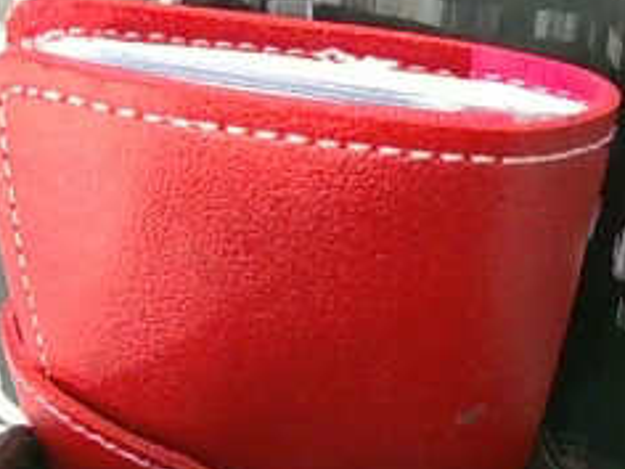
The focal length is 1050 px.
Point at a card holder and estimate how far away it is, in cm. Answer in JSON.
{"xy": [295, 239], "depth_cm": 10.5}
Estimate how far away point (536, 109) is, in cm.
10.4
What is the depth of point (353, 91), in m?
0.10
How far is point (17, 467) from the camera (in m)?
0.13
